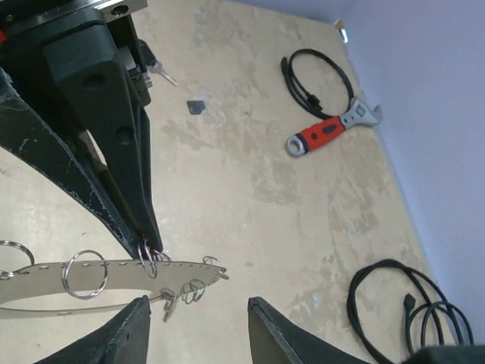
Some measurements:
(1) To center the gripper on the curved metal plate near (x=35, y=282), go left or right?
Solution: left
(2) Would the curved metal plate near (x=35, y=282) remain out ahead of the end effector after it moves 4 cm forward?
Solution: no
